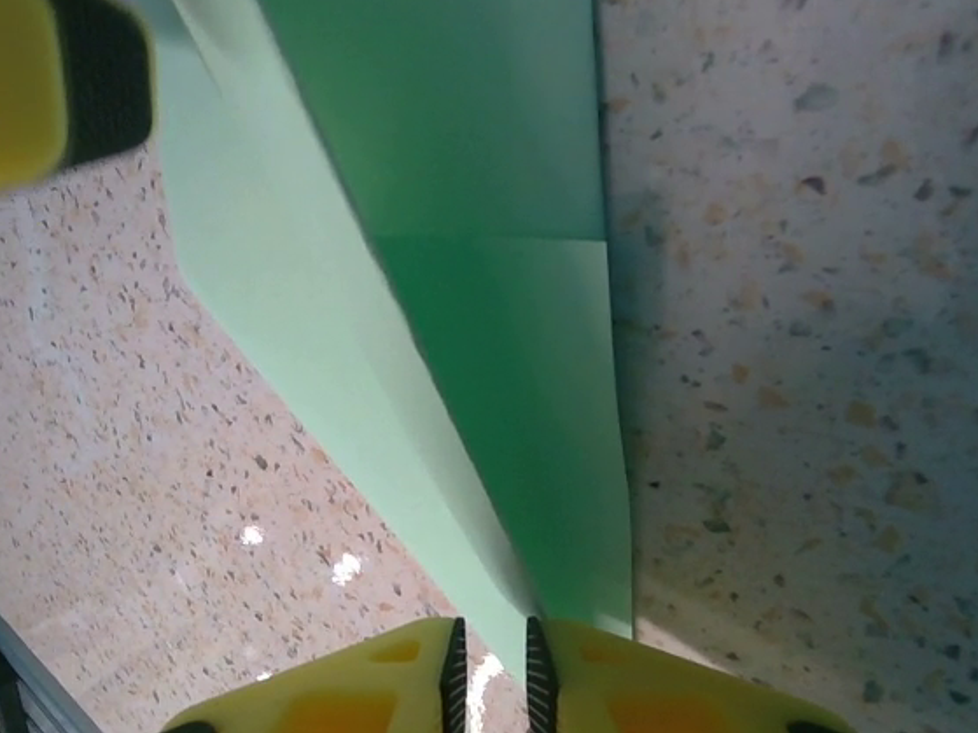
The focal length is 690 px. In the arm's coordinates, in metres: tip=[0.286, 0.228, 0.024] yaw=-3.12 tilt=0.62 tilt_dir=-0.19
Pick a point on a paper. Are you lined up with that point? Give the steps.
Paper: at (485, 233)
Spot straight below the gripper: (533, 616)
Error right in the picture: about -0.007 m
Error up in the picture: about 0.054 m
Picture right, in the arm's axes = (cos(yaw), sin(yaw)) = (cos(-3.12), sin(-3.12)) = (-1.000, -0.022)
Picture up, in the arm's axes = (-sin(yaw), cos(yaw)) = (0.022, -1.000)
Move = error right * picture right + error up * picture up = -0.007 * (-1.000, -0.022) + 0.054 * (0.022, -1.000) = (0.008, -0.054) m
Goal = tip + move = (0.286, 0.228) + (0.008, -0.054) = (0.294, 0.174) m
Length of the move = sqrt(0.008^2 + (-0.054)^2) = 0.055 m
Lined up (within 0.02 m)? 0.055 >= 0.02, so no
